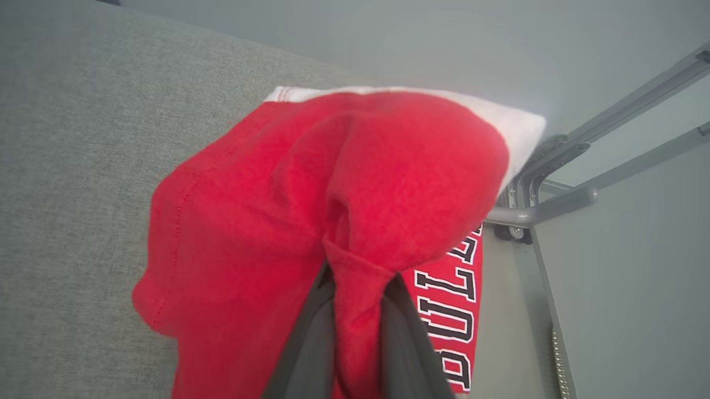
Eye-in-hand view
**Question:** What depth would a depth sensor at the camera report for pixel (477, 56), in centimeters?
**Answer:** The camera is separated from pixel (477, 56) by 49.0 cm.

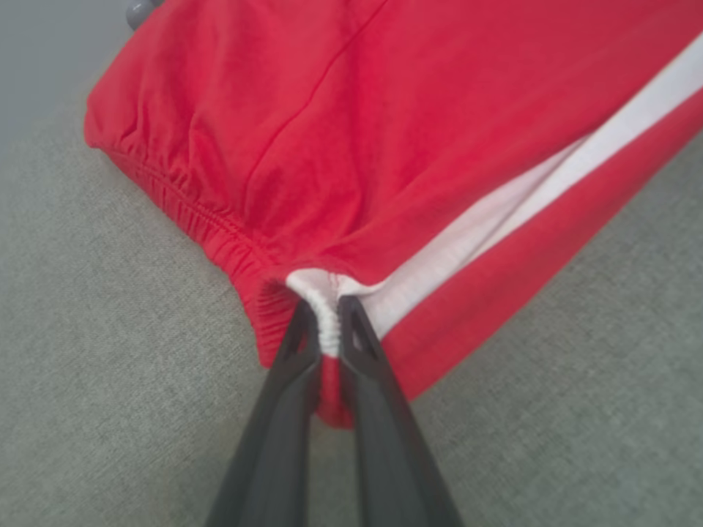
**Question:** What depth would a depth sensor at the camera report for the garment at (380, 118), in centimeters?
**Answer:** The camera is separated from the garment at (380, 118) by 15.1 cm.

